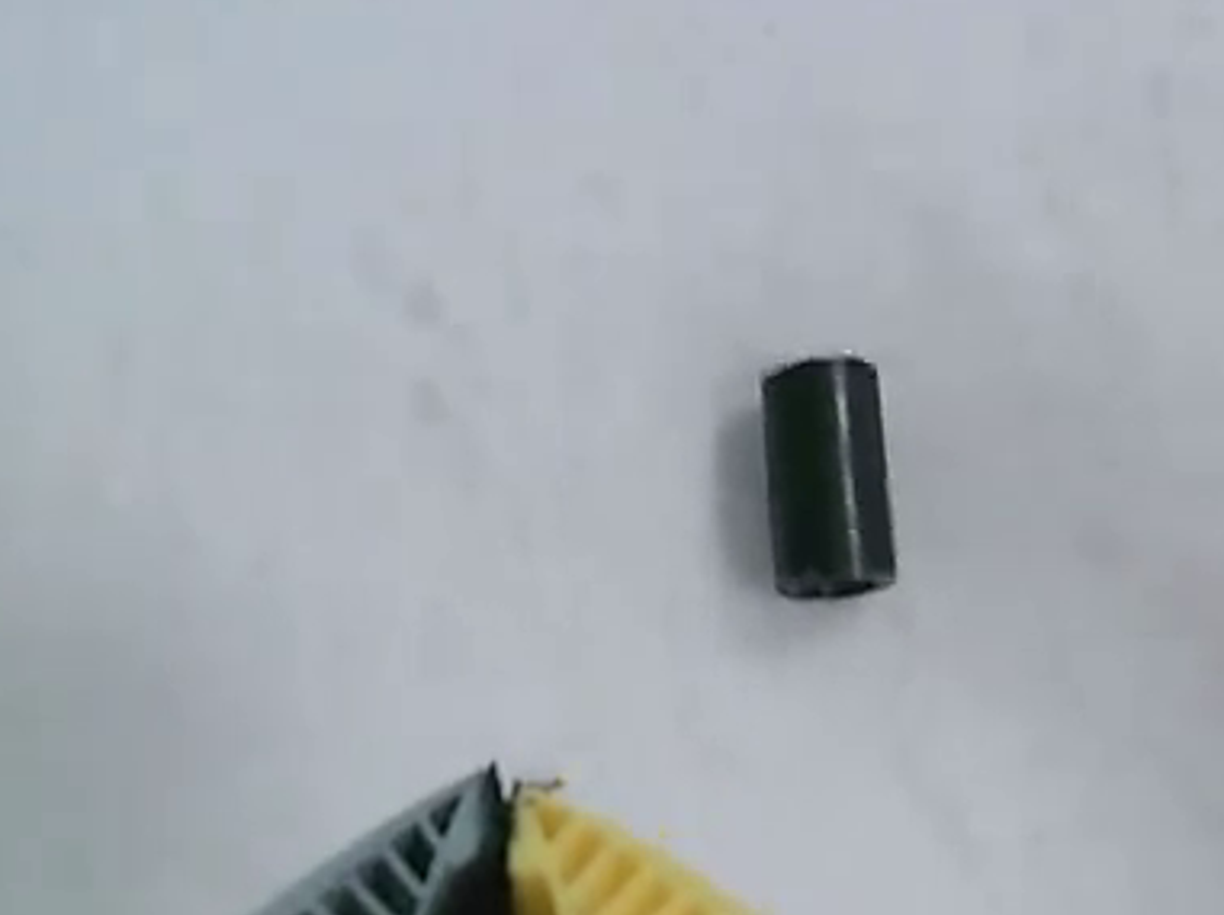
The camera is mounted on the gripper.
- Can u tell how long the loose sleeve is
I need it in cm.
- 3.7 centimetres.
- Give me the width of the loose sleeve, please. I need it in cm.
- 1.9 centimetres.
